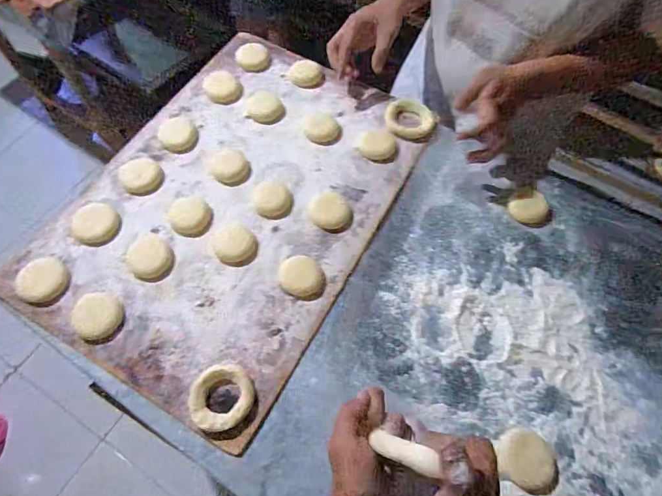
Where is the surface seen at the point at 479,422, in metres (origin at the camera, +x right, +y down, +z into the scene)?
(0.179, 0.211, 0.505)

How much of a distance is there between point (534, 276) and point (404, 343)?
8.59 inches

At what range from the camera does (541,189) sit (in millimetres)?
667

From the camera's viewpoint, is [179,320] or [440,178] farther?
[440,178]

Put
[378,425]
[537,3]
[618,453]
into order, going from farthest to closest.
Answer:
[537,3] > [618,453] > [378,425]

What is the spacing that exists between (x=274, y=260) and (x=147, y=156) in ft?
0.91

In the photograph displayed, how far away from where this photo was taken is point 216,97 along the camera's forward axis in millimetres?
712

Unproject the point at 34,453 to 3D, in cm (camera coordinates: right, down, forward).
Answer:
(-90.5, 62.8, 124.9)

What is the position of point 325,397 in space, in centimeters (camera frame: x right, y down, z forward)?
(-0.7, 18.3, 50.6)

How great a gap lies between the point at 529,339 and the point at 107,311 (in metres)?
0.55

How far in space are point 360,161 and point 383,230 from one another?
12.6 cm

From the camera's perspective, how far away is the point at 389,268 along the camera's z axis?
59.4cm

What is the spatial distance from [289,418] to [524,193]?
1.578 ft

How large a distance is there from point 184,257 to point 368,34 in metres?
0.48

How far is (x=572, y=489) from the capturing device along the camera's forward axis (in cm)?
47.8

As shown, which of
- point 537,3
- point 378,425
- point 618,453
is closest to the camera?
point 378,425

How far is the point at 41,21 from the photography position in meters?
1.24

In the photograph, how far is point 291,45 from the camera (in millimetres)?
1629

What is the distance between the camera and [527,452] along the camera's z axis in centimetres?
48.2

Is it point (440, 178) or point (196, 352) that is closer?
point (196, 352)

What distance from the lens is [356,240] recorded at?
1.976ft

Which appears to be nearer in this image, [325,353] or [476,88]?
[325,353]

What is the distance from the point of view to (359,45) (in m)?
0.71
